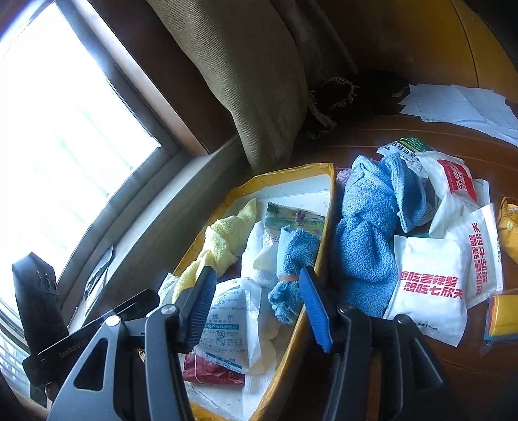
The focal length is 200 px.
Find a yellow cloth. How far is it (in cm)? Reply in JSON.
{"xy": [227, 235], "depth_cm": 22.7}
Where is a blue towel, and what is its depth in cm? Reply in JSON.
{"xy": [384, 193], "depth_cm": 14.5}
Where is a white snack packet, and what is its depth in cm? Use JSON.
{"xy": [229, 342], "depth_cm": 12.7}
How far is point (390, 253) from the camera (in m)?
0.128
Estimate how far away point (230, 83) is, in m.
0.235
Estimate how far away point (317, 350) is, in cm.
13.4
